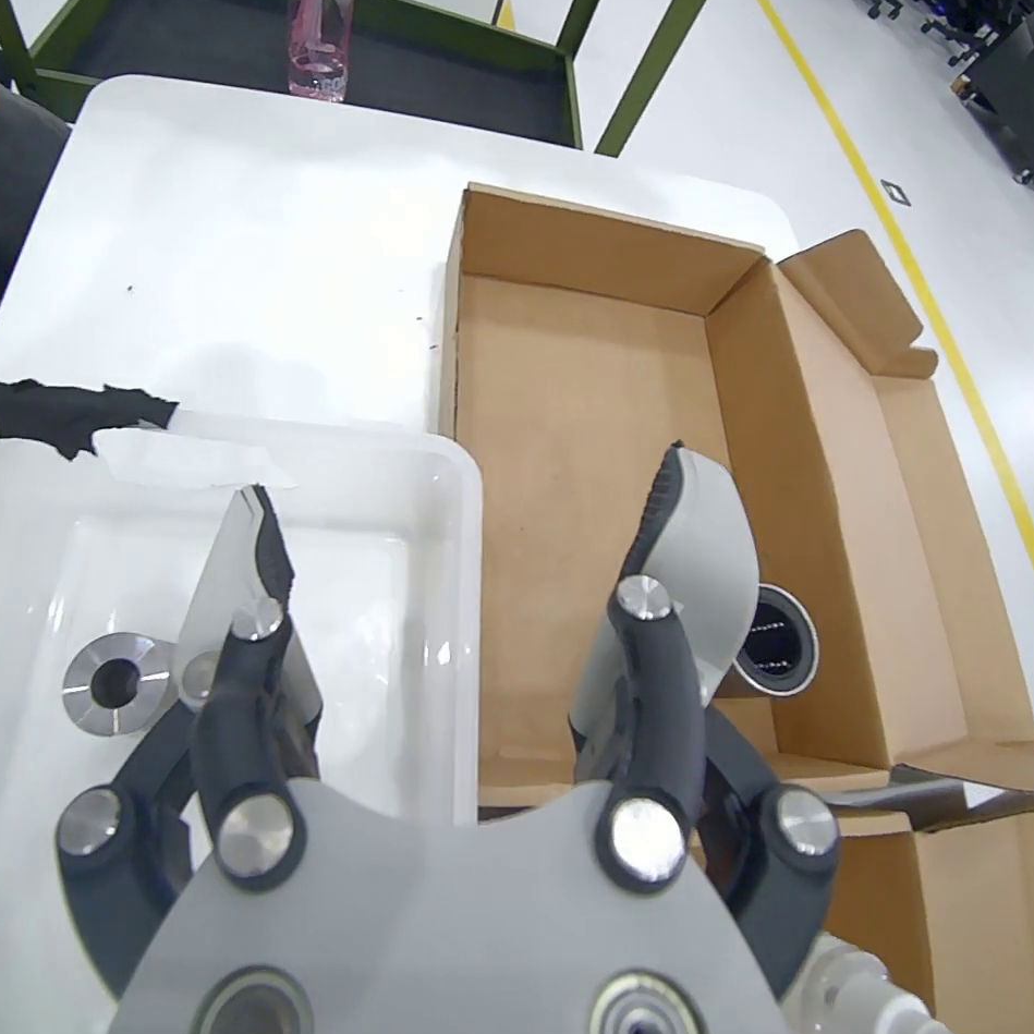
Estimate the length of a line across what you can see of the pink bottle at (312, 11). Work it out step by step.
True span ~ 7.4 cm
Opposite edges: (289, 11), (353, 13)
Apparent span = sqrt((353 - 289)**2 + (13 - 11)**2) = 64 px
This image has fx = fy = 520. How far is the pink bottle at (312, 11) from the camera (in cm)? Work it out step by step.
Distance = focal length * true span / apparent span = 520 * 7.4 / 64 = 60.1 cm
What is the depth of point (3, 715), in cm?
22.2
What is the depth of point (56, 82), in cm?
51.8
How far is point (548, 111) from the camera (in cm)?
76.5
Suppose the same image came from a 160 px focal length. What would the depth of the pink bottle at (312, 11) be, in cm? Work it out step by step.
Distance = focal length * true span / apparent span = 160 * 7.4 / 64 = 18.5 cm
